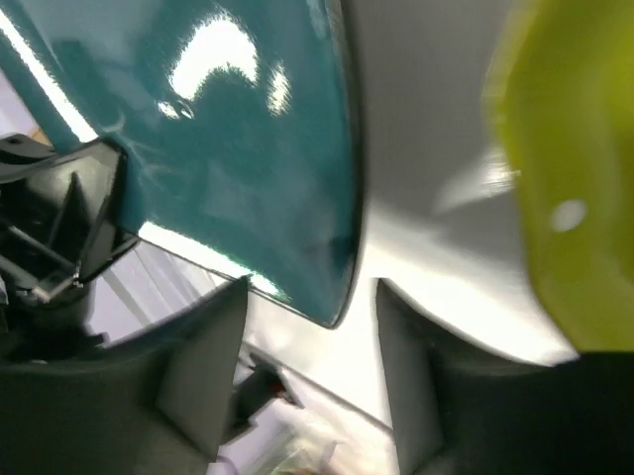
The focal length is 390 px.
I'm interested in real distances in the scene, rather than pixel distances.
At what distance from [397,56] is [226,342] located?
0.090 metres

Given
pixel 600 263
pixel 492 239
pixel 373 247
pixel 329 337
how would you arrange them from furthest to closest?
pixel 329 337, pixel 373 247, pixel 492 239, pixel 600 263

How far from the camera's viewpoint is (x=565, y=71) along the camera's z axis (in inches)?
3.11

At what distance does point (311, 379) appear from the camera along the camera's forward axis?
0.488 meters

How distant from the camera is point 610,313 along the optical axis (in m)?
0.101

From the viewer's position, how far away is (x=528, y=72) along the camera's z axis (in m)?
0.084

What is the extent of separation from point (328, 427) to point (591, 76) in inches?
23.97

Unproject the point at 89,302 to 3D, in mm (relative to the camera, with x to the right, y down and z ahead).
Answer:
(-178, 51, 292)

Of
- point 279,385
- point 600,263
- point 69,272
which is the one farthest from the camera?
point 279,385

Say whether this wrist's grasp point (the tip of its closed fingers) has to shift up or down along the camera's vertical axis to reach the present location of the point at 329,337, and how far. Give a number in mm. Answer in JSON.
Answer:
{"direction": "down", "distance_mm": 67}

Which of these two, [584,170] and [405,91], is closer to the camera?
[584,170]

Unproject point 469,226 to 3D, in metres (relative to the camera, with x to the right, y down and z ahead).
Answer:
(0.047, -0.003, 0.126)

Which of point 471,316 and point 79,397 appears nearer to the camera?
point 79,397

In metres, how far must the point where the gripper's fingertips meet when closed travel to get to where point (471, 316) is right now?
0.065

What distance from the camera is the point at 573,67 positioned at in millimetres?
78

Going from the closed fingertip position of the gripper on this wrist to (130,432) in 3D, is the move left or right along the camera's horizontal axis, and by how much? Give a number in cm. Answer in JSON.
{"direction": "left", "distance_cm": 2.3}

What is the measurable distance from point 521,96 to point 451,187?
39 millimetres

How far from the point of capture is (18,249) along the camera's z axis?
0.216 meters

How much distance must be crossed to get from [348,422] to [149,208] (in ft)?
1.241

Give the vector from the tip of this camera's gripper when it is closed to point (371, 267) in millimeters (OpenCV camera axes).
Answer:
(29, -2, 46)

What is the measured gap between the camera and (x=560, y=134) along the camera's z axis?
86 millimetres

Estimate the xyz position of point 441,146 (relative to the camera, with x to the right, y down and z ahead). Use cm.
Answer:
(3.5, -2.7, 11.7)

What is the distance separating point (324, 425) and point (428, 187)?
565 millimetres

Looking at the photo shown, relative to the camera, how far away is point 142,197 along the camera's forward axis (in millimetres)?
194

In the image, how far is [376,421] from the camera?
0.090 metres

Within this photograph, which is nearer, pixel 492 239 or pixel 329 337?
pixel 492 239

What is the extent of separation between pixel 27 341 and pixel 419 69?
32.6 centimetres
